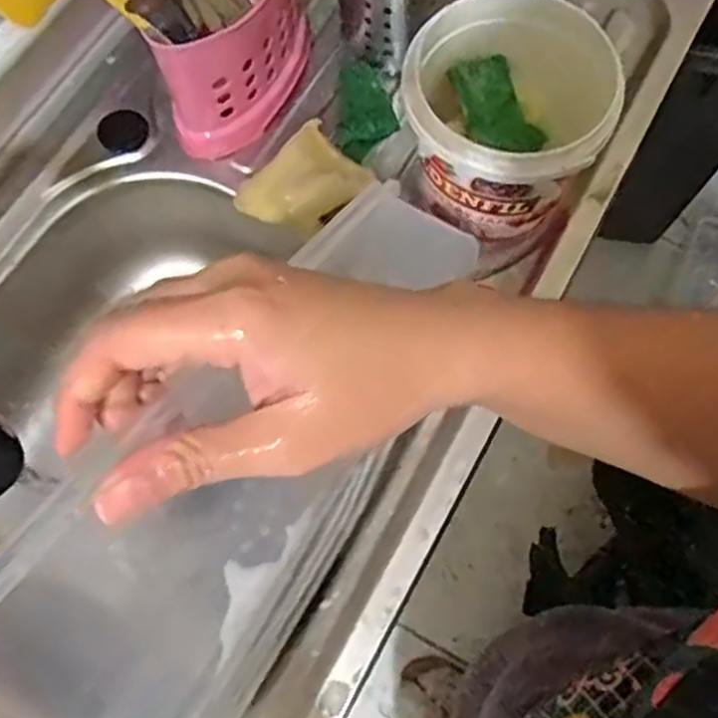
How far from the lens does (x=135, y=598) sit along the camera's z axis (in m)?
0.61

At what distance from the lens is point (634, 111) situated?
0.61m

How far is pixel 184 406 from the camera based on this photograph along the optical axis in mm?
286

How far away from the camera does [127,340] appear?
0.769 feet

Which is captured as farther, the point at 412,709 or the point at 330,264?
the point at 412,709

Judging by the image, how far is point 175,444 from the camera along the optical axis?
0.777 ft

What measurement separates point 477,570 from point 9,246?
0.86m

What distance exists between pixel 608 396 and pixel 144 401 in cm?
16.6

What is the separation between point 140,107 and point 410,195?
0.718 feet

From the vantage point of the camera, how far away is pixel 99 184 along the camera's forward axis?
0.60 metres

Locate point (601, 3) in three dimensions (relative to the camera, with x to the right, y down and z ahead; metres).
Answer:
(0.203, -0.297, 0.651)

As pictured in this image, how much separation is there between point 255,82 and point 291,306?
367 millimetres

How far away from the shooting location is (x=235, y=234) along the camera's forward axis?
2.311 feet

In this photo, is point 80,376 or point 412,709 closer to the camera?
point 80,376

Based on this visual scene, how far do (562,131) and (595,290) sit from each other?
0.93 meters

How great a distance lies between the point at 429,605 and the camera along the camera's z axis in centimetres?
118.8

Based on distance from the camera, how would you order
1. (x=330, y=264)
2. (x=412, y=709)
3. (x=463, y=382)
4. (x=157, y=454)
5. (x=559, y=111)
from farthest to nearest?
(x=412, y=709) > (x=559, y=111) > (x=330, y=264) > (x=463, y=382) > (x=157, y=454)

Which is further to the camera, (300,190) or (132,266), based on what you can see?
(132,266)

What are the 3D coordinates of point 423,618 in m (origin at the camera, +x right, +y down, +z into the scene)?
(0.096, 0.386, 1.182)

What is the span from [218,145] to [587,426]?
0.40 m

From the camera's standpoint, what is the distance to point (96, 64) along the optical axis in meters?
0.59

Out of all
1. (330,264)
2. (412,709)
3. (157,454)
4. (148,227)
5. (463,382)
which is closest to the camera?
(157,454)

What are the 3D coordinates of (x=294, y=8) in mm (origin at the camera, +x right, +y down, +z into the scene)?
(-48, -262, 585)
